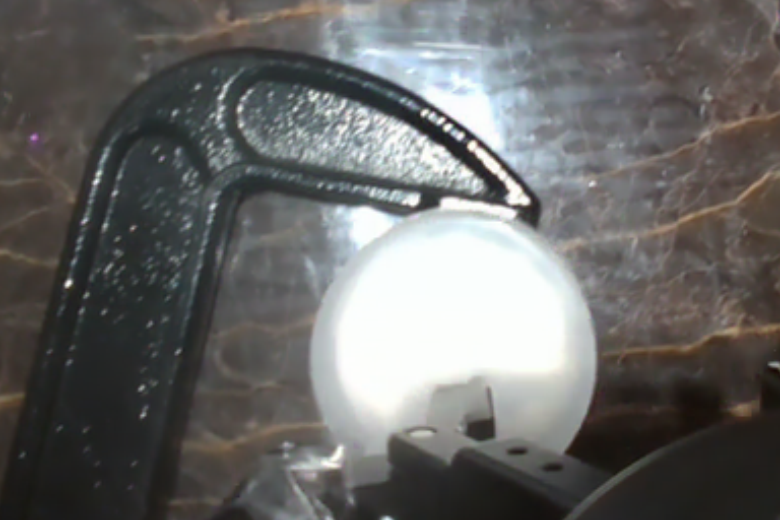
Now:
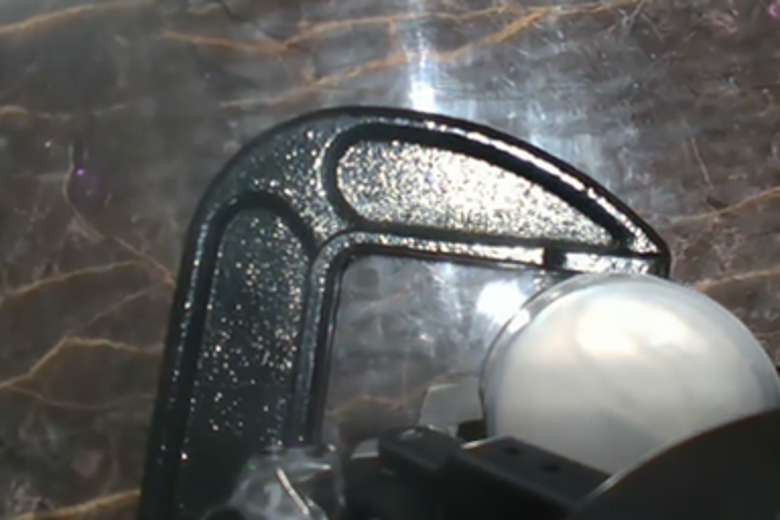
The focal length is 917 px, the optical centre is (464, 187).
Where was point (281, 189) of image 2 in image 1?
[182, 120]
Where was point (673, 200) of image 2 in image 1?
[554, 162]
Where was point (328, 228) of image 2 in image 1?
[223, 159]
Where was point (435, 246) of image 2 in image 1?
[321, 184]
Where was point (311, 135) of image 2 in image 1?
[215, 71]
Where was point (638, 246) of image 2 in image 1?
[510, 198]
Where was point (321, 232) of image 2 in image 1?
[217, 163]
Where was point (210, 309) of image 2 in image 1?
[105, 228]
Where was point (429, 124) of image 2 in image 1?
[327, 71]
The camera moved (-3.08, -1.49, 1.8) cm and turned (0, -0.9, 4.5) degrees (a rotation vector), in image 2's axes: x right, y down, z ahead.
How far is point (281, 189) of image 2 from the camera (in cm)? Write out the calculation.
Same point in image 1: (182, 120)
Lens distortion: small
With the camera's turn undone = (182, 120) rotated by (0, 0.9, -4.5) degrees = (193, 142)
Disparity in x = 193 - 281 = -88 px
Pixels from centre = 193 - 464 = -271 px
Depth = (focal length · move right - pixels from centre · move ahead) / disparity = (917 · (-3.08) - (-271) · 1.8) / (-88) = (-2824.36 - (-487.8)) / (-88) = -2336.56 / (-88) = 26.6 cm
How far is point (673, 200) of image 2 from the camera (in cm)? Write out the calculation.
Same point in image 1: (554, 162)
Lens distortion: small
With the camera's turn undone = (554, 162) rotated by (0, 0.9, -4.5) degrees = (566, 154)
Disparity in x = 566 - 673 = -107 px
Pixels from centre = 566 - 464 = 102 px
Depth = (focal length · move right - pixels from centre · move ahead) / disparity = (917 · (-3.08) - 102 · 1.8) / (-107) = (-2824.36 - 183.6) / (-107) = -3007.96 / (-107) = 28.1 cm
